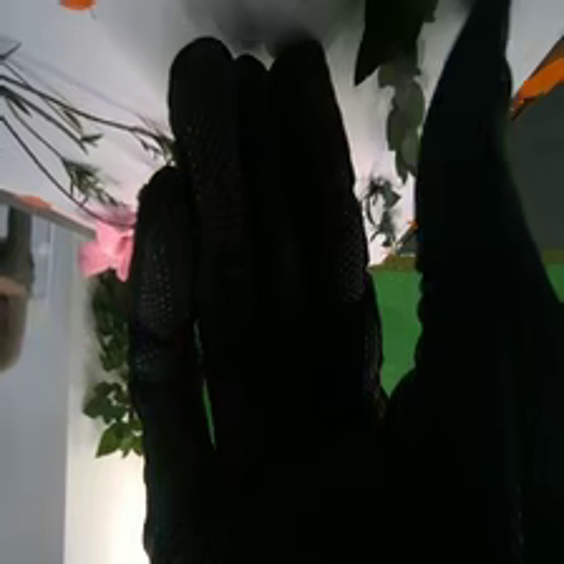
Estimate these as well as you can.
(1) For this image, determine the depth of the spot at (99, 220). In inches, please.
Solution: 9.0 in.
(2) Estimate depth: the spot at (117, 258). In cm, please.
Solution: 24.3 cm.
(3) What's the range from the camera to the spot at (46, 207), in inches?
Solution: 8.6 in.
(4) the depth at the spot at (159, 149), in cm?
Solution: 15.8 cm.
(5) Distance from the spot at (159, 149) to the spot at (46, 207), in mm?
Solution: 129 mm.
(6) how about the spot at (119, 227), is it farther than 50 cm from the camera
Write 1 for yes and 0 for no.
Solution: 0
